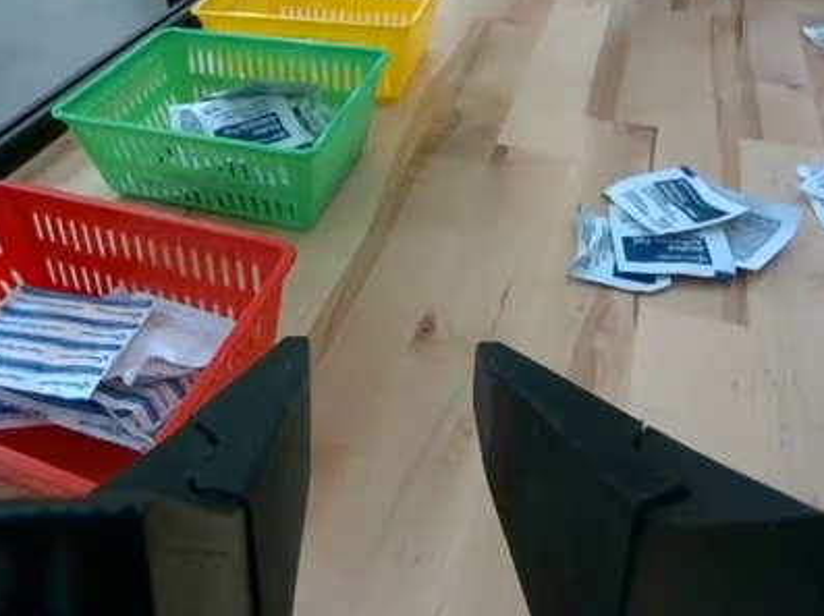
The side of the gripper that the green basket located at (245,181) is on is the left.
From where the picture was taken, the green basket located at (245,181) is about 33.1 cm away.
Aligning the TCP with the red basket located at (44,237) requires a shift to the left.
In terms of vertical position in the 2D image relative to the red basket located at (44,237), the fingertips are further down.
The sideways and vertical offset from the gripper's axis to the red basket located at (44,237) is 14.3 cm to the left and 4.2 cm down.
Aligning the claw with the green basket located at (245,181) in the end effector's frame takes 5.6 cm to the left and 2.6 cm down.
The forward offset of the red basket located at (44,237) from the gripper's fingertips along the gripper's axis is 18.8 cm.
